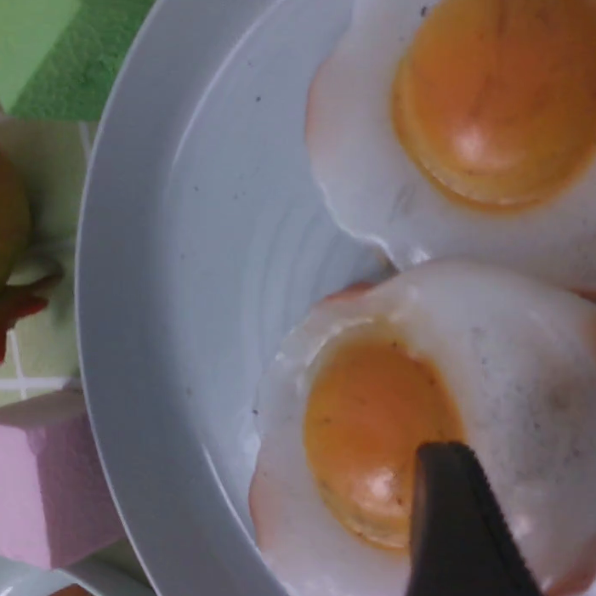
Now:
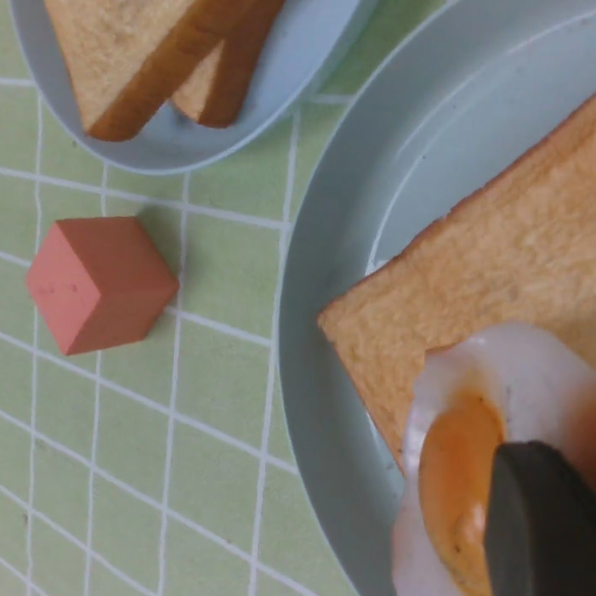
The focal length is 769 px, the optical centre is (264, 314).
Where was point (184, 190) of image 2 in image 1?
out of view
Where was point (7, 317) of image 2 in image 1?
out of view
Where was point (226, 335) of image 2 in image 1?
out of view
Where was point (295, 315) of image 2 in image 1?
out of view
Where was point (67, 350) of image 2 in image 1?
out of view
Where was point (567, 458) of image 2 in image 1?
on the gripper
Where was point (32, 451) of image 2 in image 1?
out of view
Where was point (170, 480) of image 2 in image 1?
out of view
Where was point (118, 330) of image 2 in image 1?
out of view
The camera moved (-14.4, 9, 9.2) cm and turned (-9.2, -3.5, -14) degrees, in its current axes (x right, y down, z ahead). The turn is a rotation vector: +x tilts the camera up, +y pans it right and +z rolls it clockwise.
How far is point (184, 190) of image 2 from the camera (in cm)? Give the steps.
Match in image 1: out of view, so can't triangulate
Depth ≈ 27.6 cm
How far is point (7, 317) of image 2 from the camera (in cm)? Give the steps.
Match in image 1: out of view, so can't triangulate
Depth ≈ 37.2 cm
